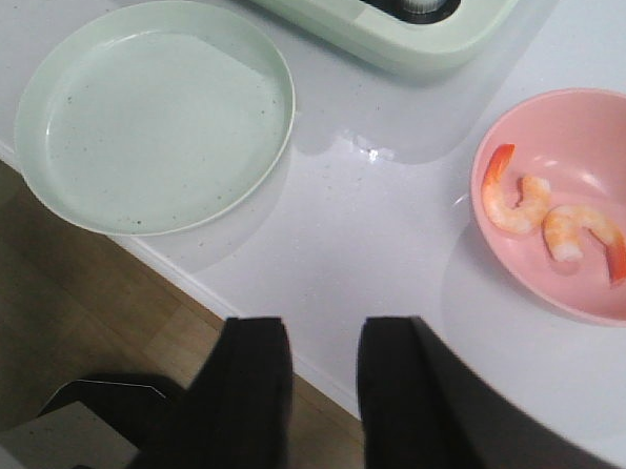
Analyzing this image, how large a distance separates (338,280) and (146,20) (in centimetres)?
24.1

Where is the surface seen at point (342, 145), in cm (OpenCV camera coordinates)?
(2.0, -6.1, 35.3)

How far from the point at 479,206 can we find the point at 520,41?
18.2 cm

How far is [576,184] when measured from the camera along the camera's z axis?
324 millimetres

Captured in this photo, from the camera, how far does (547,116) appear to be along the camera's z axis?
0.30m

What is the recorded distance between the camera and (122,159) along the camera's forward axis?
0.35 metres

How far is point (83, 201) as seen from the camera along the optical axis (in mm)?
337

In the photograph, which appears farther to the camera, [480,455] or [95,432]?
[95,432]

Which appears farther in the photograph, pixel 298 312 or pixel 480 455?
pixel 298 312

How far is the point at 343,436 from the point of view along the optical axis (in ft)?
3.38

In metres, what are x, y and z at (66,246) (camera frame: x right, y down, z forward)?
(-0.551, 0.027, 1.168)

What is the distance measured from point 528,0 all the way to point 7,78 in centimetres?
39.6

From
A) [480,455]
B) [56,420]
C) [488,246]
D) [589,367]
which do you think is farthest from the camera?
[56,420]

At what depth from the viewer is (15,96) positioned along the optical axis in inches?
14.84

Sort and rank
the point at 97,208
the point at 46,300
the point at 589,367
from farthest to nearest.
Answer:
the point at 46,300
the point at 97,208
the point at 589,367

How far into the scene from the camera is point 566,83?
1.204 feet

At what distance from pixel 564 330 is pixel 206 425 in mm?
281

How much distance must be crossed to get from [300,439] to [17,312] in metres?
0.66

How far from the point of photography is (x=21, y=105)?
34.6 centimetres

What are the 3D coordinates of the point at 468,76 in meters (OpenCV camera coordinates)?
(0.112, -0.114, 0.371)

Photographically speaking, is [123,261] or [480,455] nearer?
[480,455]

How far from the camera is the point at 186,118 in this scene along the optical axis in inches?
14.15

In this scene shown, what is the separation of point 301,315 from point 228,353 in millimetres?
217
